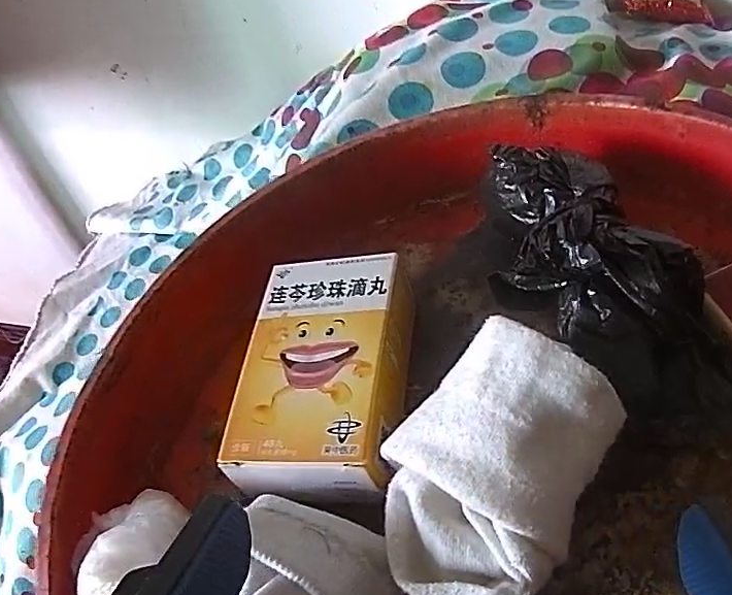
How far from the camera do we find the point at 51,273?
1.003 meters

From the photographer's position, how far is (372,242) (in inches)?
11.27

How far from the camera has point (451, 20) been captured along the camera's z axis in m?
0.368

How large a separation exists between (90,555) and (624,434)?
6.79 inches

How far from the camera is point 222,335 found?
26.6cm

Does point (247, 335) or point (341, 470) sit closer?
point (341, 470)

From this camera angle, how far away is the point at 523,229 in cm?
23.5

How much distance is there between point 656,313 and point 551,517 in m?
0.079

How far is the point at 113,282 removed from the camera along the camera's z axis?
591mm

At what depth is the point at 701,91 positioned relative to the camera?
0.295 metres

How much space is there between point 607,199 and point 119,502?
0.211m

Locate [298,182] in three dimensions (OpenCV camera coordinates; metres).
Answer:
(-0.030, -0.050, 0.275)

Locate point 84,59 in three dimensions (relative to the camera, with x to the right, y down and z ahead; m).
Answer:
(-0.310, -0.255, 0.603)

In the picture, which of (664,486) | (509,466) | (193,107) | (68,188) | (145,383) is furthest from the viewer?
(68,188)

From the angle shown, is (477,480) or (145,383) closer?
(477,480)

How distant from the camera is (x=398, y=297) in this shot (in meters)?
0.225

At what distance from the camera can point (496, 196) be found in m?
0.239

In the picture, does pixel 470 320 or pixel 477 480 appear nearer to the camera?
pixel 477 480

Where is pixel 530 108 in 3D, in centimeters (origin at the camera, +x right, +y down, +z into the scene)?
(7.0, -8.3, 26.2)

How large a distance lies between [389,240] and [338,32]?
0.948 feet

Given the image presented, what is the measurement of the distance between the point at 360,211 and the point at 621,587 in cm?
19.3

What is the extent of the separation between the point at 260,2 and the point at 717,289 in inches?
17.58

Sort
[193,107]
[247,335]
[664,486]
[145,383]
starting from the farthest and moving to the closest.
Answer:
[193,107] > [247,335] > [145,383] > [664,486]
